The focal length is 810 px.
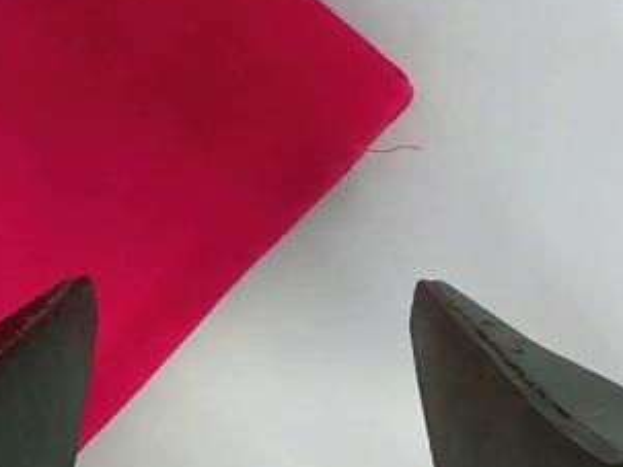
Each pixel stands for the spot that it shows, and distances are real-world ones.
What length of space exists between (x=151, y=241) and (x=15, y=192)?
0.103ft

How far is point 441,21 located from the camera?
0.161 m

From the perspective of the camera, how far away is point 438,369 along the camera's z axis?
131 millimetres

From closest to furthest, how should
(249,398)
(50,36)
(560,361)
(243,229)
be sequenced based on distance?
(560,361) < (50,36) < (243,229) < (249,398)

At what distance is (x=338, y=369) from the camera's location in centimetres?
20.0

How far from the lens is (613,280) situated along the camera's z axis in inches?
7.58

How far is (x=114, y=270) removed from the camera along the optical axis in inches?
7.14

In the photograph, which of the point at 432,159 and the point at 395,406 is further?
the point at 395,406

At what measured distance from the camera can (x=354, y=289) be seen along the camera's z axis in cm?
18.9

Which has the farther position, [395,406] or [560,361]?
[395,406]

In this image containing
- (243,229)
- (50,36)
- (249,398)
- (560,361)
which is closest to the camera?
(560,361)

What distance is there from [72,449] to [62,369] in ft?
0.054

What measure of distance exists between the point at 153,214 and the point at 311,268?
0.038 metres

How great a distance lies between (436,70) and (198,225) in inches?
2.39

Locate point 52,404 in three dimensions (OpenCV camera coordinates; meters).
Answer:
(-0.039, 0.026, 0.119)

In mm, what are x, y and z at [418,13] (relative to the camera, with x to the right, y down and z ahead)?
(21, -44, 160)

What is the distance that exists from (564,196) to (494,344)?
81 millimetres

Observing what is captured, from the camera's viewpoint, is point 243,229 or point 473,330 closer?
point 473,330

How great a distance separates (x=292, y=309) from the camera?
0.191m

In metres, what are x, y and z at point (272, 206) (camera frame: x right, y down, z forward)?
(-0.009, -0.006, 0.177)

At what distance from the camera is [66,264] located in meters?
0.180

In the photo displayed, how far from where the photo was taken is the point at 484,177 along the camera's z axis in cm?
17.8

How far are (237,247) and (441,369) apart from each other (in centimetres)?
6.5
